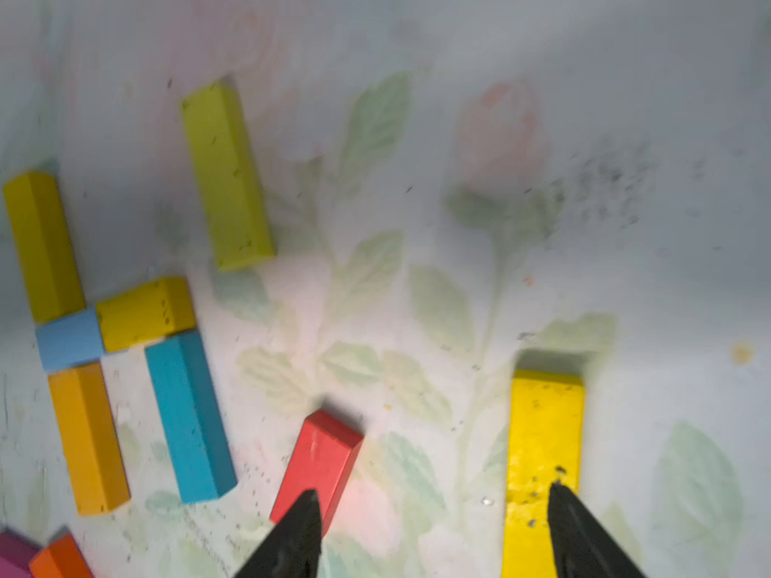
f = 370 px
how long the mustard block located at 41,244 is?
Answer:
0.090 metres
In the real world, how wide is the teal block located at 186,417?
Answer:
0.034 metres
Give the depth of the amber block located at 87,436 relative to the camera.
Answer:
0.242 metres
